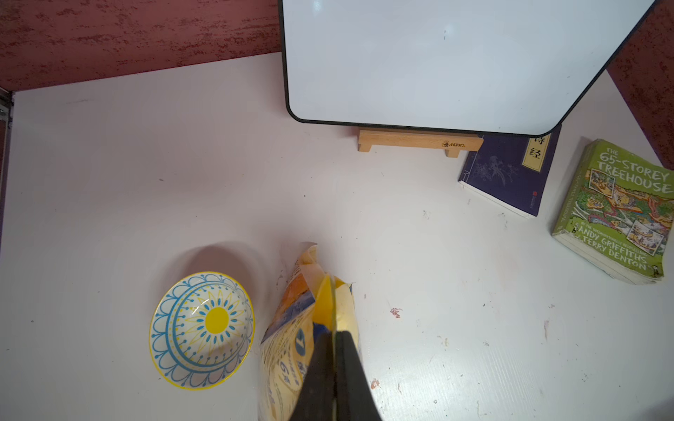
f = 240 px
Is it more than 20 inches from the camera to the spot at x=601, y=20? Write 1 for yes and 0 for no.
0
Say which is more distant from the camera: the spot at x=351, y=41 or the spot at x=576, y=132.
spot at x=576, y=132
Estimate depth: the spot at x=494, y=188. Give it in inches. Number only.
15.6
How far back from the lens is the spot at x=125, y=40, in inches? Number only.
15.3
Depth estimate for the spot at x=224, y=169, please. Give it in inches. Number only.
15.2
